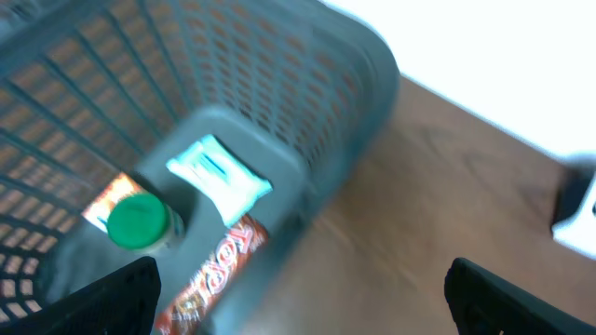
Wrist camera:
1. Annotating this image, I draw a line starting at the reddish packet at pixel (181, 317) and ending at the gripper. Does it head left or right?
Right.
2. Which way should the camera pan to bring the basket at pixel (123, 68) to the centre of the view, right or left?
Left.
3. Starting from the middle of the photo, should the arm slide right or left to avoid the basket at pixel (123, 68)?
Right.
